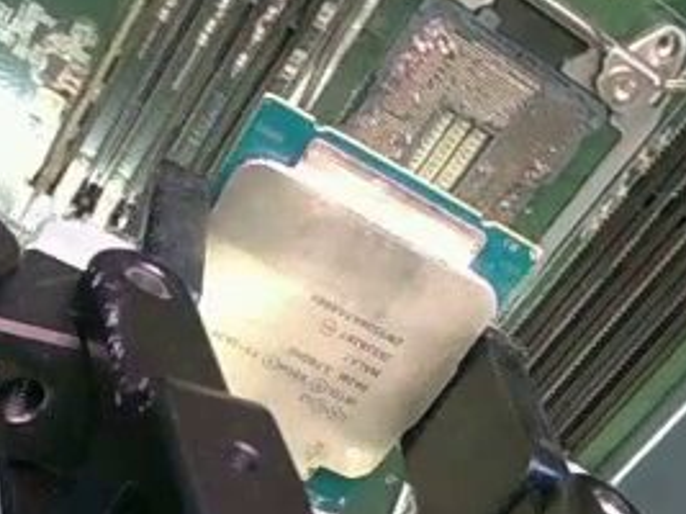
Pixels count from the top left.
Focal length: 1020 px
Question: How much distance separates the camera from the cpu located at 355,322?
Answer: 5.7 in from the camera.

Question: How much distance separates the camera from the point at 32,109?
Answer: 9.5 in from the camera.

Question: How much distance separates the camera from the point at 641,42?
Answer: 9.5 in from the camera.

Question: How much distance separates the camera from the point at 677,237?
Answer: 10.2 in from the camera.

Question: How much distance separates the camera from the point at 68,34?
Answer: 9.2 in from the camera.

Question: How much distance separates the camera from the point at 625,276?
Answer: 10.4 in from the camera.

